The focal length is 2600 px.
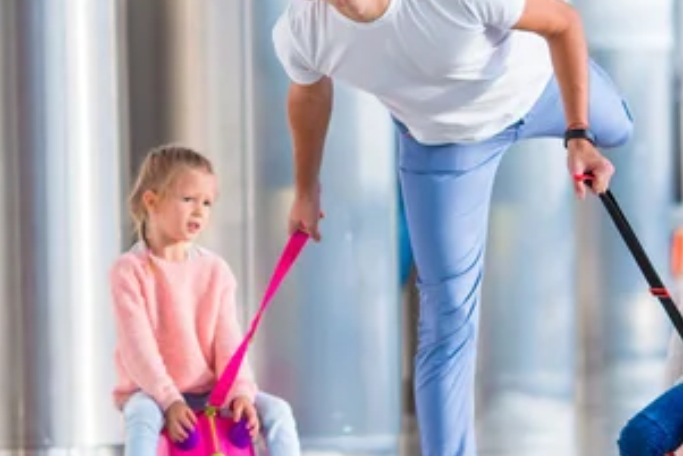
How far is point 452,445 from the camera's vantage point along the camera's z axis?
18.9 feet

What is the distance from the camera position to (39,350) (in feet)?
25.8

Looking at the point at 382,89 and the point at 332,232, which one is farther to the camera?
the point at 332,232

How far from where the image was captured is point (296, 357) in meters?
8.46

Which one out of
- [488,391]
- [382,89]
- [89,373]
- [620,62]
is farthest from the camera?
[620,62]

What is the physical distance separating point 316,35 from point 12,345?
2664 millimetres

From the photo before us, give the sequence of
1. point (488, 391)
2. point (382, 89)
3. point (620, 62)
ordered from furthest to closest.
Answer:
point (620, 62) > point (488, 391) > point (382, 89)

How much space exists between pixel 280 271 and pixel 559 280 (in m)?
6.13

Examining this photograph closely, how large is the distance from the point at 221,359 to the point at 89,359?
1.55 m

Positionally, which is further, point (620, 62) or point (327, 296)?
point (620, 62)

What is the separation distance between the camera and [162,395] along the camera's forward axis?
631 cm

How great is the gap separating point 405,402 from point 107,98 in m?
4.57

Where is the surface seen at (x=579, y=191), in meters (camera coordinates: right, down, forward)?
(0.48, -0.07, 5.26)

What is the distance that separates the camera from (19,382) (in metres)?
7.86

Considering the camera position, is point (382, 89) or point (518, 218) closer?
point (382, 89)

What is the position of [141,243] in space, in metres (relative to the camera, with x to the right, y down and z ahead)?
(-0.50, 0.04, 6.51)

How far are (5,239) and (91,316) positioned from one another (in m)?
0.35

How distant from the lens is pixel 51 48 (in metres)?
7.86

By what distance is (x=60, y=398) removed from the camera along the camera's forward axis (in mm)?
7874

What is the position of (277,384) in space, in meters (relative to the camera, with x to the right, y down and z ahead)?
(-0.21, 0.51, 8.49)

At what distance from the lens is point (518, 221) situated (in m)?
12.1

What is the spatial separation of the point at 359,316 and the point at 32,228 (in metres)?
1.23

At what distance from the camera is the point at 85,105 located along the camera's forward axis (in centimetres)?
790
